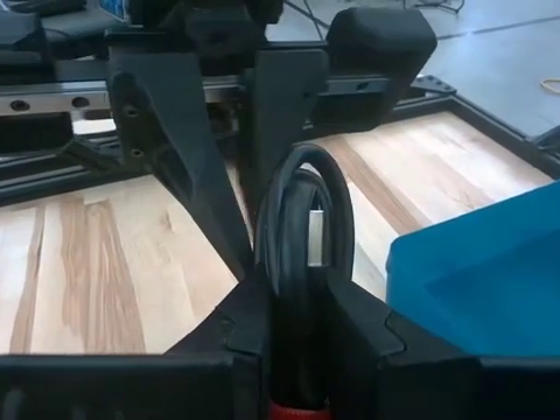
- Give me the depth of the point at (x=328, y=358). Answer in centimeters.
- 8.6 cm or so.
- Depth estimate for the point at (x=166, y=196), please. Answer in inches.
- That's 17.4 in.
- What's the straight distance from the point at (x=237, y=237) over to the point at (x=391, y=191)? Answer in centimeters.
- About 36.1 cm.
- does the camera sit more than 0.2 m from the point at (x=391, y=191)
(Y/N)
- Y
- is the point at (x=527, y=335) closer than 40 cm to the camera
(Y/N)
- Y
